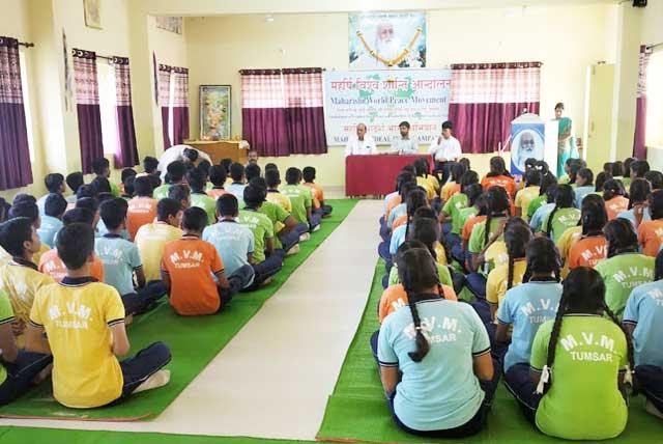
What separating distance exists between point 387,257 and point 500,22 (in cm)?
822

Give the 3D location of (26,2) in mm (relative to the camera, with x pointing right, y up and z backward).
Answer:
(-3814, 2739, -8289)

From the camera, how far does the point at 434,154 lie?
11.2m

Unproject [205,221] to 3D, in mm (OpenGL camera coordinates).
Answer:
(-887, 4, -4672)

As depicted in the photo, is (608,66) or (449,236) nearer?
(449,236)

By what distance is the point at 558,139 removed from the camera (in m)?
11.1

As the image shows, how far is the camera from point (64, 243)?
3.03 metres

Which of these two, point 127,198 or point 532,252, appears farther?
point 127,198

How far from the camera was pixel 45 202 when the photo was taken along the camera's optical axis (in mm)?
5527

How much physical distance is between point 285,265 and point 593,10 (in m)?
8.66

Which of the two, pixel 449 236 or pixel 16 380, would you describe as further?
pixel 449 236

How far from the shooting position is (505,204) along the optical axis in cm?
481

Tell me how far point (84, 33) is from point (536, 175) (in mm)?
6462

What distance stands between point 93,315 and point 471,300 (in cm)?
294

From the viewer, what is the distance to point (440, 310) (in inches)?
104

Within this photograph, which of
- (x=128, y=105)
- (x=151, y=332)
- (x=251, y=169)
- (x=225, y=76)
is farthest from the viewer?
(x=225, y=76)

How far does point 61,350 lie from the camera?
10.3 feet

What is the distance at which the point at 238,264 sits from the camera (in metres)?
5.18

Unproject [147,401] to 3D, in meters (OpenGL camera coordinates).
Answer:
(-0.94, -0.92, -3.39)

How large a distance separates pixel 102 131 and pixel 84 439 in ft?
24.7

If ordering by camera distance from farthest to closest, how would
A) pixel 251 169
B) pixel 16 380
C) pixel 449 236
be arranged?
pixel 251 169 → pixel 449 236 → pixel 16 380

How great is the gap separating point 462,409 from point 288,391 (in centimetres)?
110

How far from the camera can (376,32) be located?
12.4 m
